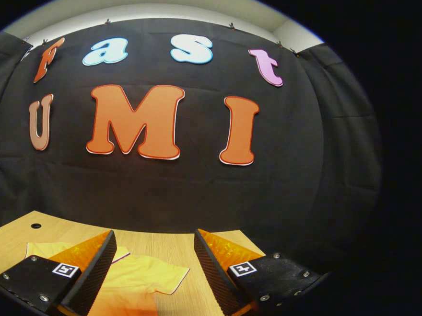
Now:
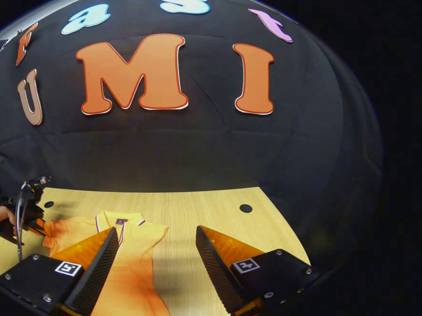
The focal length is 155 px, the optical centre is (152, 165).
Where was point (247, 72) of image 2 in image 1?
[233, 126]
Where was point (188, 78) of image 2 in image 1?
[182, 130]
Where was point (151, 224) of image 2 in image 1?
[136, 256]
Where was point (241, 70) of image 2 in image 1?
[228, 124]
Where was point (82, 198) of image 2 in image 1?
[70, 228]
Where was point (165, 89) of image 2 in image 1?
[161, 140]
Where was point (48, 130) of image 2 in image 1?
[49, 158]
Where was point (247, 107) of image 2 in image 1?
[230, 159]
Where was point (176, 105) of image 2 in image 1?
[169, 156]
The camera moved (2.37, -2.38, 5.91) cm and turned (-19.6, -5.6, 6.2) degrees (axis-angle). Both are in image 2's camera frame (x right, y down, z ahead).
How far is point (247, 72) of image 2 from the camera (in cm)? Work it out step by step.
In image 1: (233, 126)
Lens distortion: too large to triangulate
Estimated depth: about 33.3 cm
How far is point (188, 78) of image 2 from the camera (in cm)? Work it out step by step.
In image 1: (182, 130)
Lens distortion: too large to triangulate
Estimated depth: about 38.2 cm
